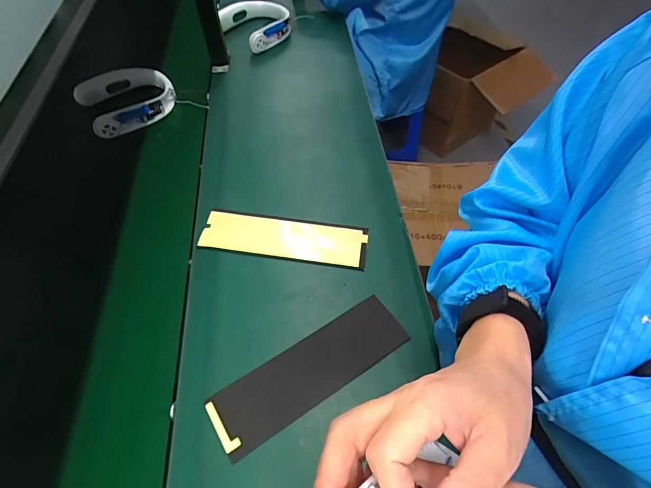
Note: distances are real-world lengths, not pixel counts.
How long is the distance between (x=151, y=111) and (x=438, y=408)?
2.973ft

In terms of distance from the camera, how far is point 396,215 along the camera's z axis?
0.717 meters

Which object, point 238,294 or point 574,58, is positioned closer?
point 238,294

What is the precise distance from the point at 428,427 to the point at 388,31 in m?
1.412

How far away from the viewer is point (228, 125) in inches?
33.66

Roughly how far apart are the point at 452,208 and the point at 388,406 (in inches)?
43.31

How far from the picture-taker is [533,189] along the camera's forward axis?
0.311m

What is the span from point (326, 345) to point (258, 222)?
0.273 meters

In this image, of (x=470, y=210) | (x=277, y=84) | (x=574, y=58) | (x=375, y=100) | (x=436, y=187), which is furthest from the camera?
(x=574, y=58)

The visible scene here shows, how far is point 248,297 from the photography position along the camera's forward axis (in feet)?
2.024

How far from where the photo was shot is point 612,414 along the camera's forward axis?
0.192m

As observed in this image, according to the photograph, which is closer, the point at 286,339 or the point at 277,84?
the point at 286,339

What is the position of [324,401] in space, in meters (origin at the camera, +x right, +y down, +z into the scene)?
(-0.001, 0.221, 0.521)

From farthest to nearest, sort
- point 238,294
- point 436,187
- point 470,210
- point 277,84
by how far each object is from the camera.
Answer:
point 436,187 → point 277,84 → point 238,294 → point 470,210

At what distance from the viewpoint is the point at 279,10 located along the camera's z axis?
3.629 ft

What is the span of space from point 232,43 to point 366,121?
45.7cm

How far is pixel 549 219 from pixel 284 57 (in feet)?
3.256

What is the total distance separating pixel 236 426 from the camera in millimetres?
499

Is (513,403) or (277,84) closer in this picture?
(513,403)

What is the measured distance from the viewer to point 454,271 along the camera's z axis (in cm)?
31.6

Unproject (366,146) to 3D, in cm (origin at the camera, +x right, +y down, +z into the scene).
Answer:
(9.5, -22.4, 85.4)

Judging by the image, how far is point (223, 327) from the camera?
0.588m

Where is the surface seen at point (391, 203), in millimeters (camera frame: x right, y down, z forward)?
(131, -81, 733)
